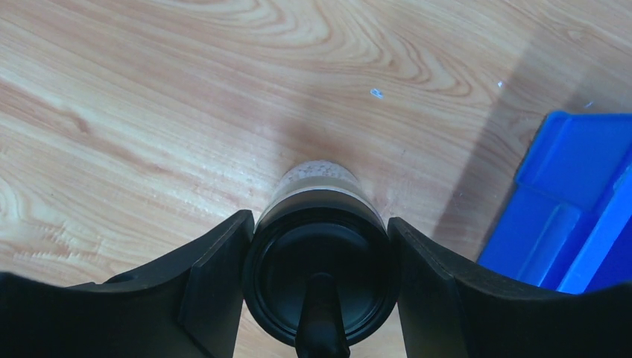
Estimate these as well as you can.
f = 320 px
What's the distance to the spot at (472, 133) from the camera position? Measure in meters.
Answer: around 0.220 meters
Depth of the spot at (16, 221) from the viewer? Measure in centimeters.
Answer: around 22.8 centimeters
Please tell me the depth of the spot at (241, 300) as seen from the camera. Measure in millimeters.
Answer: around 127 millimeters
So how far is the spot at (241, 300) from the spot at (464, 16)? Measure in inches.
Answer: around 8.3 inches
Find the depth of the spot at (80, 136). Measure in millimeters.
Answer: around 216 millimeters
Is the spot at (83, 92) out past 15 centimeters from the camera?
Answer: yes
